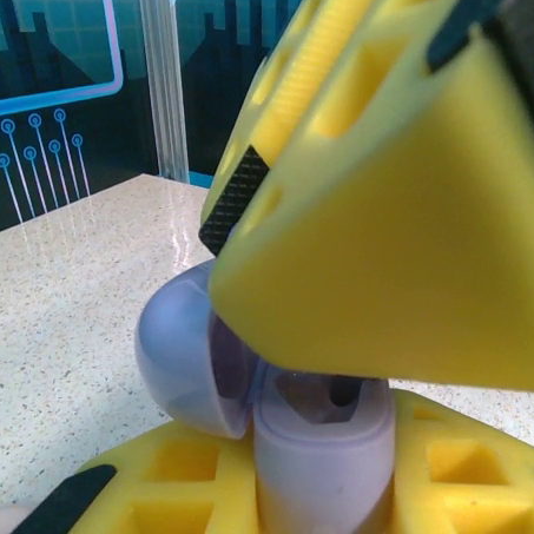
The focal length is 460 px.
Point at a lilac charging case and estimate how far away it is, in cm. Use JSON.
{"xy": [317, 457], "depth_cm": 5.9}
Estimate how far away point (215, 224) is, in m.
0.068
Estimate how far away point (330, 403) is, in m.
0.068
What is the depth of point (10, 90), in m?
0.558
